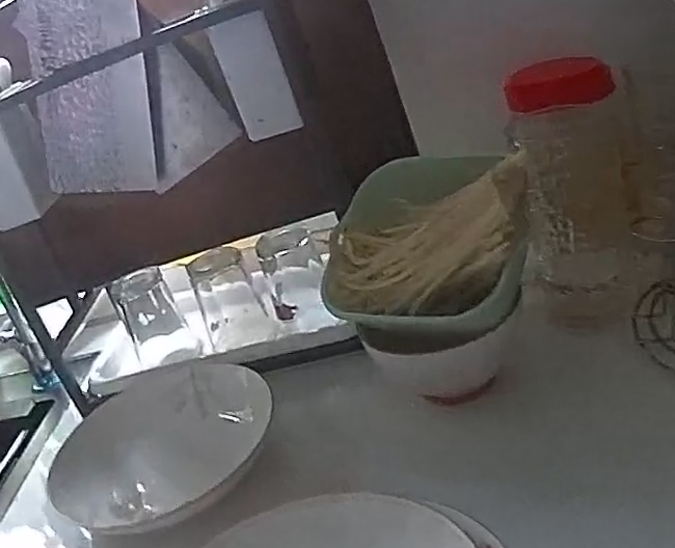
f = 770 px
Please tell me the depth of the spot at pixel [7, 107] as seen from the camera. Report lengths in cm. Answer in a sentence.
Along the camera's viewing axis, the spot at pixel [7, 107] is 54 centimetres out.
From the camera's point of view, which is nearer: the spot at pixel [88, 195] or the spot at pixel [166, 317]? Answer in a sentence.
Of the spot at pixel [88, 195] and the spot at pixel [166, 317], the lower depth value goes to the spot at pixel [88, 195].
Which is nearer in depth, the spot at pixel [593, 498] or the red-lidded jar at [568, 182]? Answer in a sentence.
Looking at the spot at pixel [593, 498] and the red-lidded jar at [568, 182], what sits nearer the lens is the spot at pixel [593, 498].
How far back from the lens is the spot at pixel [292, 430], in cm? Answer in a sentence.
The camera is separated from the spot at pixel [292, 430] by 56 centimetres.
